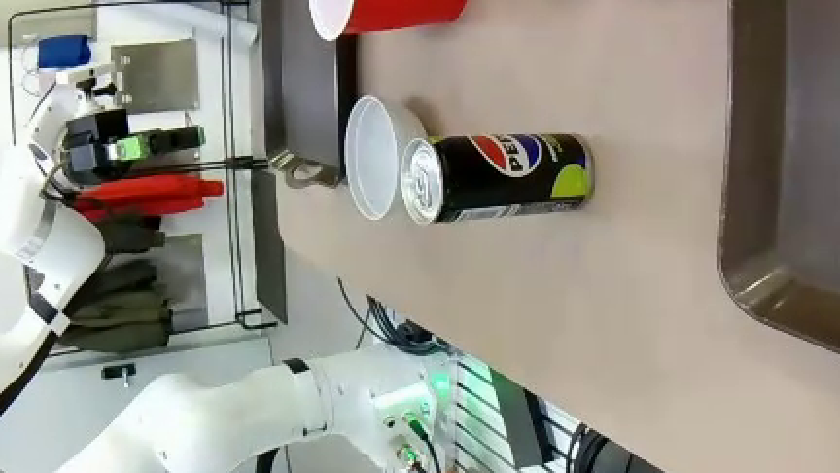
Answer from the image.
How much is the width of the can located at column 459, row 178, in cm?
4.9 cm.

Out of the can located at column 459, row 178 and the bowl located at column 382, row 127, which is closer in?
The can.

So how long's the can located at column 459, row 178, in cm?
12.2 cm.

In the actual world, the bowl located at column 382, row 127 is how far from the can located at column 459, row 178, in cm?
24.1 cm.

